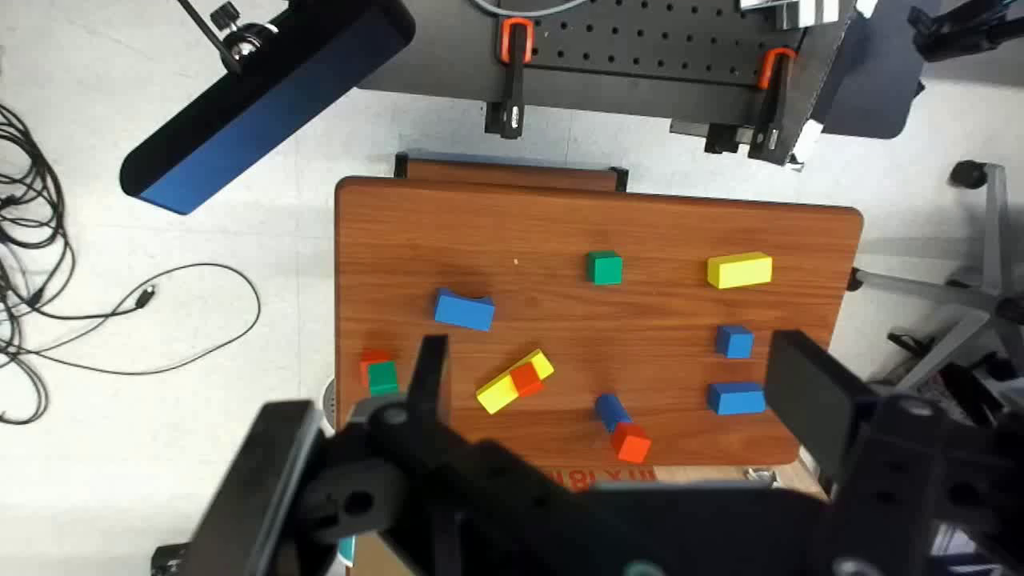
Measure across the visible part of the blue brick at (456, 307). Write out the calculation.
True size ≈ 6.4 cm
Edge pixels: (435, 303), (493, 316)
Size in the image = √((493 − 435)² + (316 − 303)²) = 59 px
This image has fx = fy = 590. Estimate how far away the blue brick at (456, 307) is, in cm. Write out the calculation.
Distance from the camera = focal length × true size / size in the image = 590 × 6.4 / 59 = 64.0 cm
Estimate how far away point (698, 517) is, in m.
0.089
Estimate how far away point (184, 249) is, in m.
1.352
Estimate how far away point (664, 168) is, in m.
1.393
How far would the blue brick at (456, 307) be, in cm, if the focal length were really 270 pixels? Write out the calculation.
Distance from the camera = focal length × true size / size in the image = 270 × 6.4 / 59 = 29.3 cm
